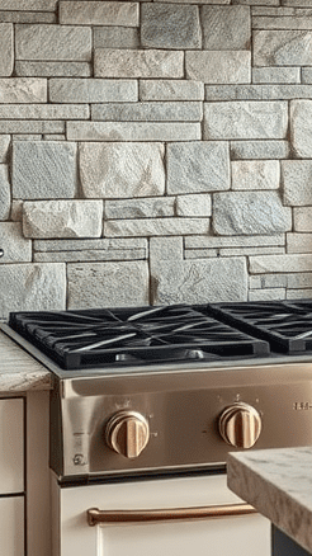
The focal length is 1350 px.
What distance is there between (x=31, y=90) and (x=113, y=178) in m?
0.28

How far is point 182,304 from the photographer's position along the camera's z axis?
3284 millimetres

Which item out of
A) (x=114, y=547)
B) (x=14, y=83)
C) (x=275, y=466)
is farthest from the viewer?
(x=14, y=83)

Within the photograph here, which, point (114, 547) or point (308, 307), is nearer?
point (114, 547)

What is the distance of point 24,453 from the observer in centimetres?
258

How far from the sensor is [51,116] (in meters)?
3.17

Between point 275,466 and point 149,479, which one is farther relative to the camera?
point 149,479

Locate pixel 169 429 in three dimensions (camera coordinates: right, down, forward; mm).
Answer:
(26, 282, 2558)

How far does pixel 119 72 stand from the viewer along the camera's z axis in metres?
3.20

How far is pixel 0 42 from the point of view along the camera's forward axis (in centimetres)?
312

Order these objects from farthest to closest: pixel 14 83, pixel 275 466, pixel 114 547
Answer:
pixel 14 83
pixel 114 547
pixel 275 466

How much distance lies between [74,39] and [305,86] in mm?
596

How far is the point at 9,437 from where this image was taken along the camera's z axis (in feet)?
8.44

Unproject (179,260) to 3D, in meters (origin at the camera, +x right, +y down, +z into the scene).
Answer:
(0.06, -0.04, 3.28)

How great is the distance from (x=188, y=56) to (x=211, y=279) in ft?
1.80

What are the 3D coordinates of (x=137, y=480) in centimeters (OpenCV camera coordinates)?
(-3, 38, 256)

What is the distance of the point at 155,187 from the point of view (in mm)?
3247

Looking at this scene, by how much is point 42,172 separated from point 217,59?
51 cm

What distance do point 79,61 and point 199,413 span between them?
39.8 inches

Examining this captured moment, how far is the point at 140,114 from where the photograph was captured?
127 inches

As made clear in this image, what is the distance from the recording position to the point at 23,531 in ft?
8.52

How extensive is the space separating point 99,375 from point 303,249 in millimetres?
1002

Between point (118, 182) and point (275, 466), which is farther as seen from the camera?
point (118, 182)
